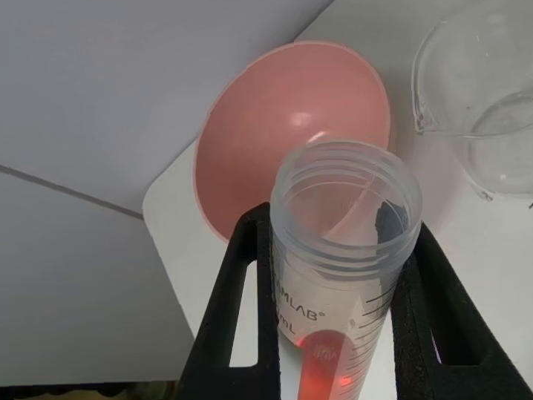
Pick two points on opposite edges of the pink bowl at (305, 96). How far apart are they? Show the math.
Physical size ≈ 14.6 cm
Edges: (194, 175), (376, 72)
Size in the image = sqrt((376 - 194)^2 + (175 - 72)^2) = 209 px
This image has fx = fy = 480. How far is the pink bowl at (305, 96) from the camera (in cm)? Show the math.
Distance = focal length * physical size / size in the image = 480 * 14.6 / 209 = 33.5 cm
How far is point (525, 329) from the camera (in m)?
0.287
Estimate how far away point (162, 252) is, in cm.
45.8
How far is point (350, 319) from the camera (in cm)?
11.1
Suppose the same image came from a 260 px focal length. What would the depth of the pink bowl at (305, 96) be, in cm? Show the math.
Distance = focal length * physical size / size in the image = 260 * 14.6 / 209 = 18.2 cm
